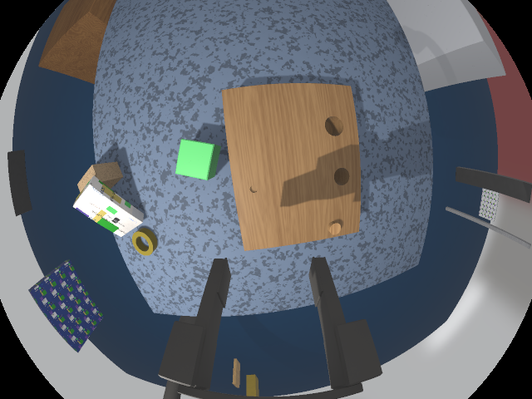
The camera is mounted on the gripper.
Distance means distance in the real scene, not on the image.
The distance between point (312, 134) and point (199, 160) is 6 inches.
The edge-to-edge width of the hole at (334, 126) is 1 inch.
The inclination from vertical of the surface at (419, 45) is 0 deg.
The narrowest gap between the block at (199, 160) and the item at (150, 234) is 6 inches.
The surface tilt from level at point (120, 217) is 39 deg.
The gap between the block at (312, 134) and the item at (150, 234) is 7 inches.
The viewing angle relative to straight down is 14 deg.
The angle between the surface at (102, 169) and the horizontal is 90 deg.
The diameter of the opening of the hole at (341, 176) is 1 inch.
